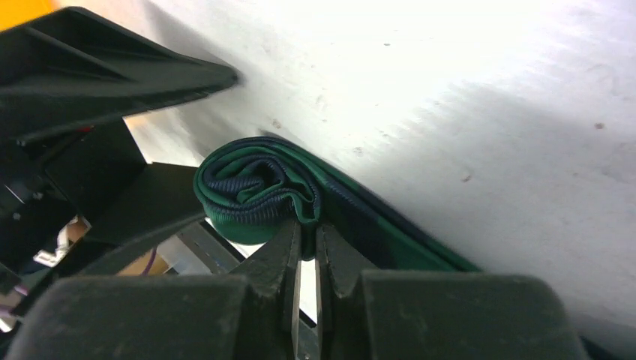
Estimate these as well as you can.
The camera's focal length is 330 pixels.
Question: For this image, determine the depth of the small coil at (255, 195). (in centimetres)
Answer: 13.5 cm

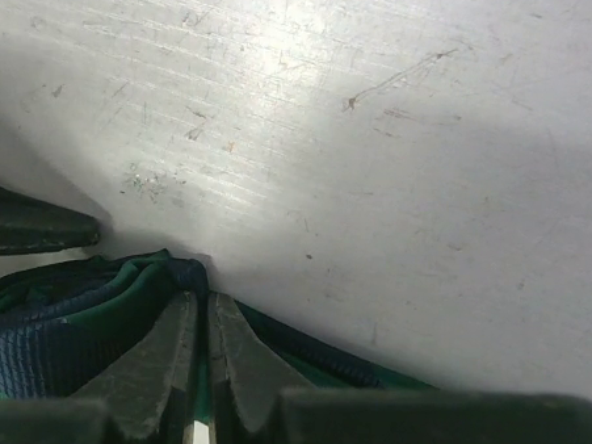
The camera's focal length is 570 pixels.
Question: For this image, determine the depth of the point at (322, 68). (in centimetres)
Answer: 11.2 cm

